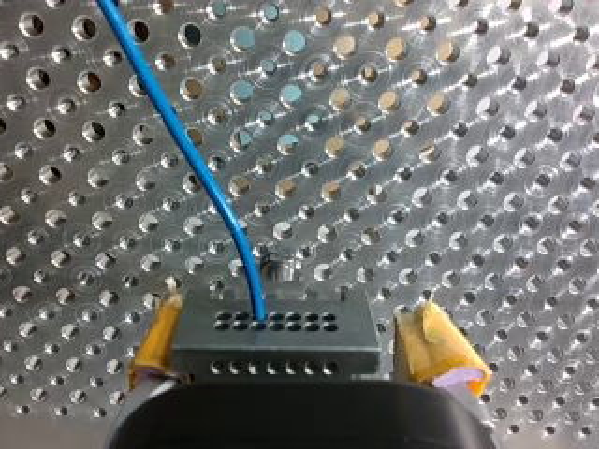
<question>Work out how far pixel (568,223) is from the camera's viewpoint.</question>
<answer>approx. 25.9cm</answer>
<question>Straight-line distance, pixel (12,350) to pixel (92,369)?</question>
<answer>approx. 4.0cm</answer>
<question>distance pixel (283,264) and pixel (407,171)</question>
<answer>approx. 7.0cm</answer>
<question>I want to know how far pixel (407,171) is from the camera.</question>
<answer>approx. 24.9cm</answer>
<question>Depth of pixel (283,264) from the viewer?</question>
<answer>approx. 26.1cm</answer>
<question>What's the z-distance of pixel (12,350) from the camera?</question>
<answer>approx. 28.1cm</answer>
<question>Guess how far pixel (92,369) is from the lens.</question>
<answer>approx. 28.6cm</answer>
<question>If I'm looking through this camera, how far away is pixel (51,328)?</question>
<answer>approx. 27.5cm</answer>
